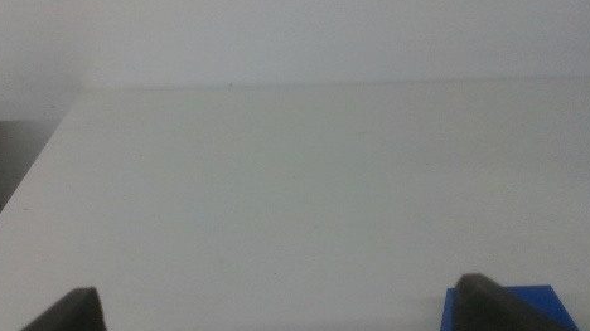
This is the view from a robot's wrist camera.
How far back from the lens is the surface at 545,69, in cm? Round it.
About 64 cm.
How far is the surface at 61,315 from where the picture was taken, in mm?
Its depth is about 99 mm.
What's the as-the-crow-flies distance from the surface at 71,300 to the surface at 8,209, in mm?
About 373 mm apart.
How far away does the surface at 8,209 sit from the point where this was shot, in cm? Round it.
It's roughly 43 cm from the lens.
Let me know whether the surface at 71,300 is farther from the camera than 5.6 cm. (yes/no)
Yes.
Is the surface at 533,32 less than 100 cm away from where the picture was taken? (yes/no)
Yes.
